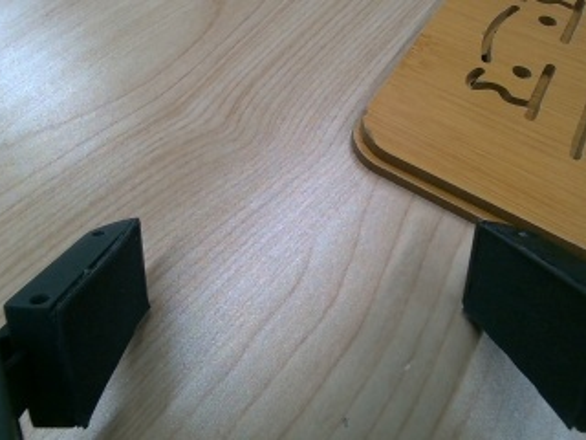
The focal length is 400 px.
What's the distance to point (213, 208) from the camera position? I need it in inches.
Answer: 4.4 inches
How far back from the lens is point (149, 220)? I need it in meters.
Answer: 0.109 meters
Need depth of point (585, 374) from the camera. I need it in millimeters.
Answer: 61 millimeters
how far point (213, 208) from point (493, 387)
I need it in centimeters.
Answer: 8.3 centimeters
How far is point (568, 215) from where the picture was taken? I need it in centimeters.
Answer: 10.7 centimeters
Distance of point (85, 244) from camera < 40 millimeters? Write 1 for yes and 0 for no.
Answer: 0
